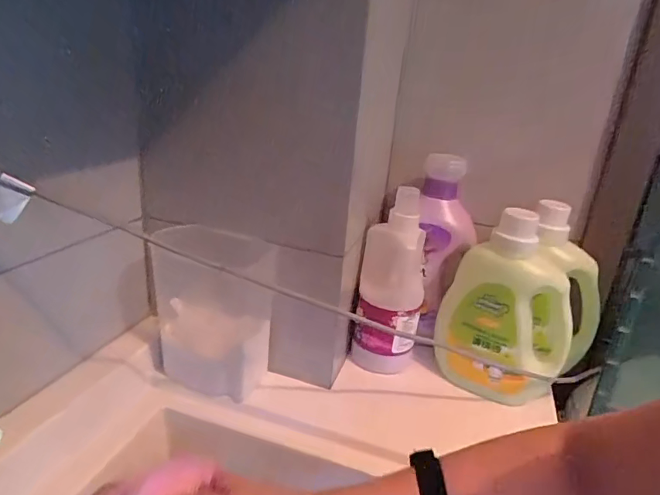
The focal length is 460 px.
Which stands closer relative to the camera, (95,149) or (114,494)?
(114,494)

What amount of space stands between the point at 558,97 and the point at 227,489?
0.70 meters

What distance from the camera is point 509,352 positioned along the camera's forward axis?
2.119 ft

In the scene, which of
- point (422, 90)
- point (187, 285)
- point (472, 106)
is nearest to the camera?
point (422, 90)

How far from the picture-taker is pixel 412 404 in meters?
0.67

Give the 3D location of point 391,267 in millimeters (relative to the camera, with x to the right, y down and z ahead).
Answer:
(95, 32, 710)

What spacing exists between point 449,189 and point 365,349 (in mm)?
326

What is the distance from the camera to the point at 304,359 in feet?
2.47

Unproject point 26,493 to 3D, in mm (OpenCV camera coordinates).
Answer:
(-349, 284, 530)

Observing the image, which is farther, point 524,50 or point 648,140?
point 648,140

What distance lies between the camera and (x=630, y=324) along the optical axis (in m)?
0.63

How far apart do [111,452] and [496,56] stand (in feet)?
2.16

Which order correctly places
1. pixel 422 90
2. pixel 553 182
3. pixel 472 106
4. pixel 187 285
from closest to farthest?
pixel 422 90 → pixel 472 106 → pixel 187 285 → pixel 553 182

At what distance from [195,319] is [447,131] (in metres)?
0.45

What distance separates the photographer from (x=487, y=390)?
0.67 metres

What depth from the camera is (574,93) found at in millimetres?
757

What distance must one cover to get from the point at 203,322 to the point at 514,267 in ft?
1.47

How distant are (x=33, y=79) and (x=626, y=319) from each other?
818mm

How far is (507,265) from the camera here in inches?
24.89

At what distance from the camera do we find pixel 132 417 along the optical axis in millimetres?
623

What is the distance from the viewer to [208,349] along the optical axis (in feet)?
2.23

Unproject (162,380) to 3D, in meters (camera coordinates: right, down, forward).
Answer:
(-0.237, 0.188, 0.654)
